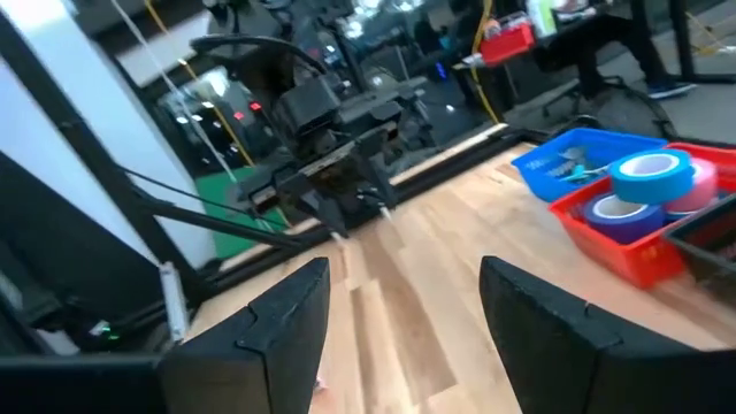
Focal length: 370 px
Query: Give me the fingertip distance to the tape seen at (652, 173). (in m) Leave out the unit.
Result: 0.326
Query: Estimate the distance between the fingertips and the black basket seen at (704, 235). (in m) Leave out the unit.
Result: 0.300
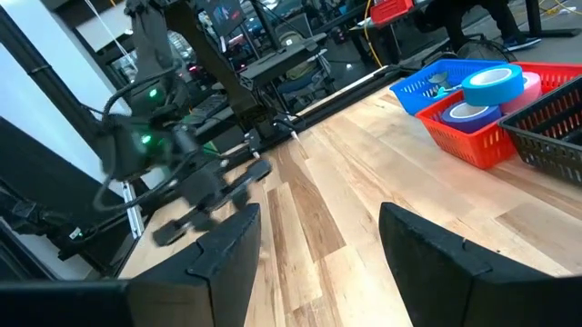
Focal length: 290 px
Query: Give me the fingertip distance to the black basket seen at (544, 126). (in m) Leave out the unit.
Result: 0.316
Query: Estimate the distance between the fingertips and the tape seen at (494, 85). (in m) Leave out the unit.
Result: 0.323
